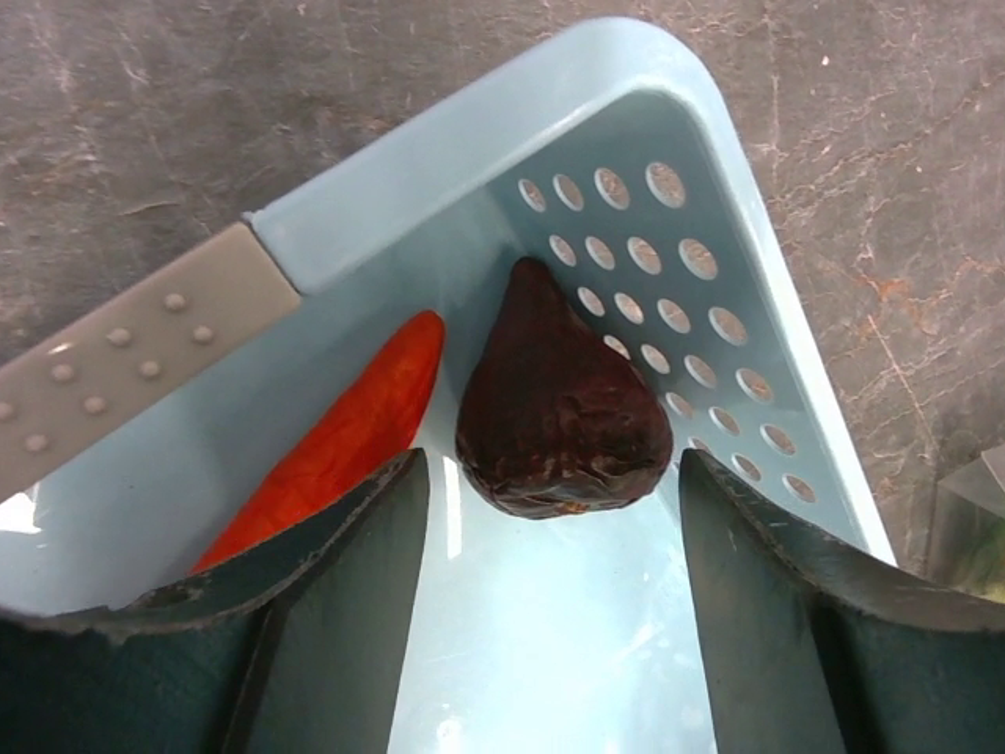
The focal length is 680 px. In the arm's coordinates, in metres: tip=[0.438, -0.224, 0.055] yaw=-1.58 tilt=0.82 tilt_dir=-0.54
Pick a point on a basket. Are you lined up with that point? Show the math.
Basket: at (572, 165)
Spot straight below the gripper: (553, 463)
Gap right in the image ~ 0.000 m
Gap up in the image ~ 0.062 m
Image right, in the arm's axes = (cos(yaw), sin(yaw)) = (cos(-1.58), sin(-1.58)) = (-0.009, -1.000)
Image up, in the arm's axes = (-sin(yaw), cos(yaw)) = (1.000, -0.009)
Move = gap right * image right + gap up * image up = 0.000 * (-0.009, -1.000) + 0.062 * (1.000, -0.009) = (0.062, -0.001) m
Goal = tip + move = (0.438, -0.224) + (0.062, -0.001) = (0.500, -0.225) m
Length of the move = sqrt(0.062**2 + (-0.001)**2) = 0.062 m
Lined up (within 0.02 m)? 0.062 >= 0.02, so no
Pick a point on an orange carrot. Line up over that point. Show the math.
Orange carrot: at (363, 431)
Spot straight below the gripper: (553, 463)
Gap right in the image ~ -0.036 m
Gap up in the image ~ 0.009 m
Image right, in the arm's axes = (cos(yaw), sin(yaw)) = (cos(-1.58), sin(-1.58)) = (-0.009, -1.000)
Image up, in the arm's axes = (-sin(yaw), cos(yaw)) = (1.000, -0.009)
Move = gap right * image right + gap up * image up = -0.036 * (-0.009, -1.000) + 0.009 * (1.000, -0.009) = (0.009, 0.036) m
Goal = tip + move = (0.438, -0.224) + (0.009, 0.036) = (0.447, -0.188) m
Length of the move = sqrt(0.009**2 + 0.036**2) = 0.037 m
Lined up already (within 0.02 m)? 0.037 >= 0.02, so no
